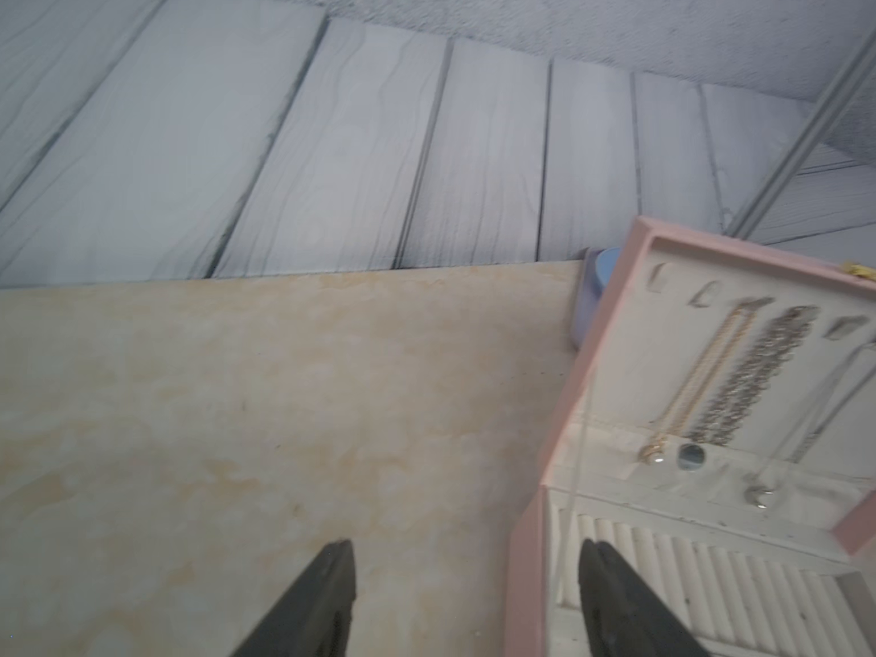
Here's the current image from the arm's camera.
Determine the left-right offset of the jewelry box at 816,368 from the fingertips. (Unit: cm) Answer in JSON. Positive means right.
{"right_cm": 21.9}
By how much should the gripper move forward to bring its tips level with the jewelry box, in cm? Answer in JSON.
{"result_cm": 13.5}
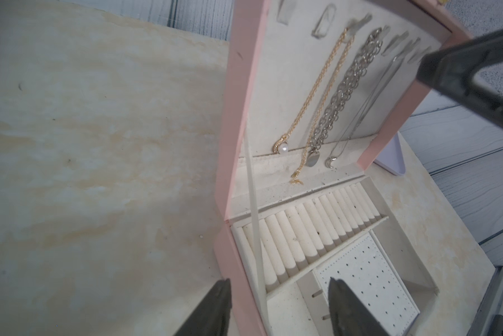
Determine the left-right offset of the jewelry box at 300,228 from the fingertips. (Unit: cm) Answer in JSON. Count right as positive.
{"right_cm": 2.9}
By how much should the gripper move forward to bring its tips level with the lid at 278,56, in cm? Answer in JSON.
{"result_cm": 6.2}
